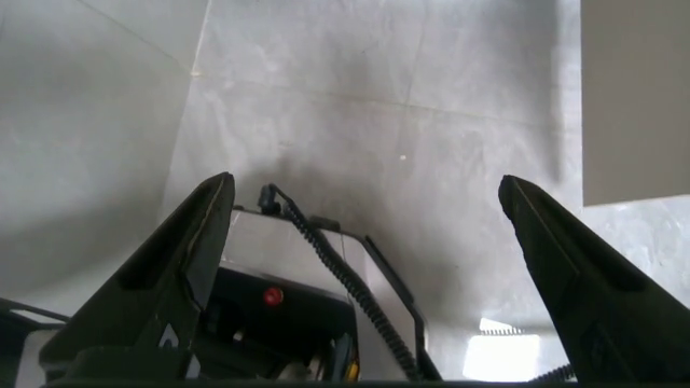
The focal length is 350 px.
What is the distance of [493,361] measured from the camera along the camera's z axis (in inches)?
26.46

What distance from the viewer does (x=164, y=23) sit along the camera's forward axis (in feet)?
2.639

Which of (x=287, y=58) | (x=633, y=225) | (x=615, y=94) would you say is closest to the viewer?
(x=615, y=94)

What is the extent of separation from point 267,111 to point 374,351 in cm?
59.4

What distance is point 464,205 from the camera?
28.05 inches

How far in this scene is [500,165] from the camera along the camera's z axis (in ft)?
2.295

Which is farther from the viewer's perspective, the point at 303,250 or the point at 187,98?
the point at 187,98

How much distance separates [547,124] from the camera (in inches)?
26.82

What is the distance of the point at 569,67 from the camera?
0.678 metres

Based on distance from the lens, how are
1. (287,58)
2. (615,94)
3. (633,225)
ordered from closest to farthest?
(615,94)
(633,225)
(287,58)

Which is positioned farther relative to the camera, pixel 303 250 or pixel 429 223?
pixel 429 223

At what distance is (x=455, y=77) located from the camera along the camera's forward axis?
738mm

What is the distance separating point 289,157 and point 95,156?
0.397 metres

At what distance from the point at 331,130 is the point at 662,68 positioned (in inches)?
22.29

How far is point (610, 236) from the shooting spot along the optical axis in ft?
2.105

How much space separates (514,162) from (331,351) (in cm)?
48.9

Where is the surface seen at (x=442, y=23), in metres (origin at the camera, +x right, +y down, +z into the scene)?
(0.210, -0.365, 0.755)

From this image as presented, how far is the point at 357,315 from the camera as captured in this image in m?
0.501

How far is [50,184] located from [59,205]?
48 mm

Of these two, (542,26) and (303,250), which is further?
(542,26)

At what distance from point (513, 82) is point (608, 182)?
31.9 cm

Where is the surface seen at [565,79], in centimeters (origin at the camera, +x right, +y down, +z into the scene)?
(42.4, -22.1, 67.9)

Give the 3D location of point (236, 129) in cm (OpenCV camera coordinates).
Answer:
(-26.3, -15.8, 87.3)
